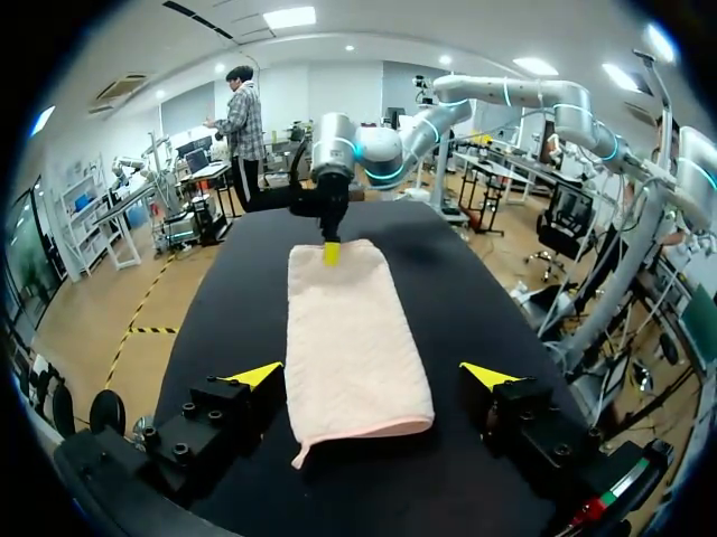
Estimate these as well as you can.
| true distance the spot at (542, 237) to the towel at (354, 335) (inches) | 74 |
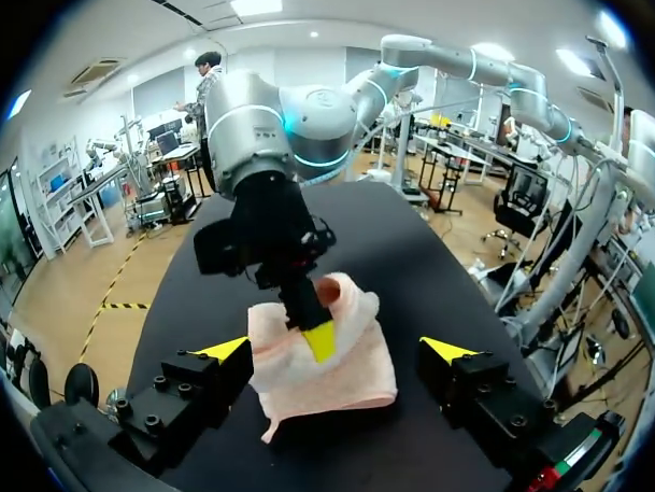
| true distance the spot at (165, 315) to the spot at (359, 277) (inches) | 15 |
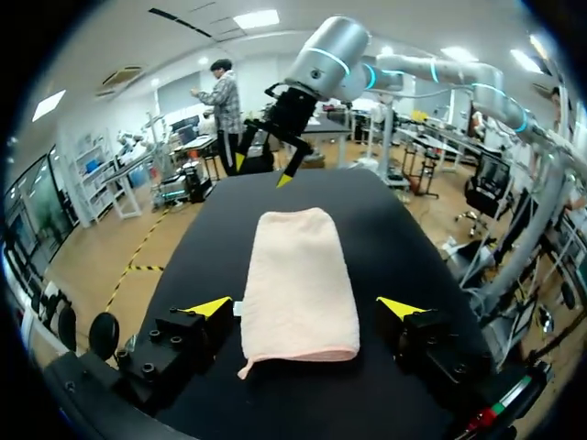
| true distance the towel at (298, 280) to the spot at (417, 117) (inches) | 191 |
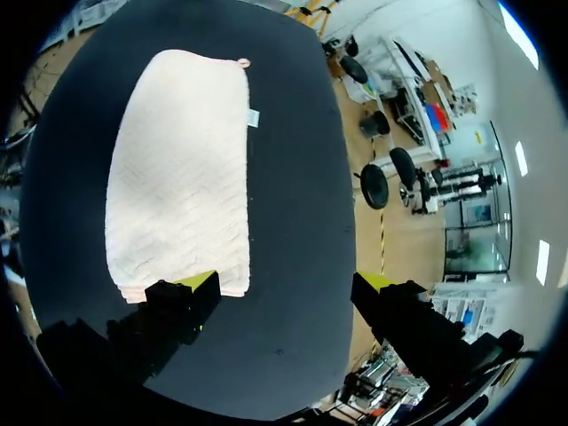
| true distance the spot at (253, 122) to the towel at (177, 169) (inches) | 6 |
